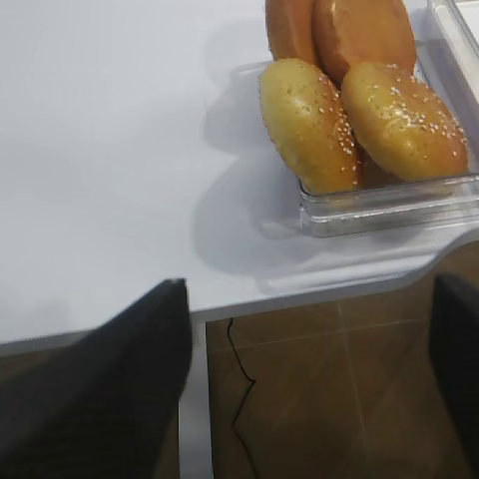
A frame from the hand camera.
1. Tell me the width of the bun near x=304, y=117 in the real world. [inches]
Close to 1.6 in.
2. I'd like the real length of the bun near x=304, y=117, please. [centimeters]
I'd put the bun near x=304, y=117 at 7.6 cm.
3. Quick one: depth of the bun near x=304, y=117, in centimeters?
Approximately 25.5 cm.
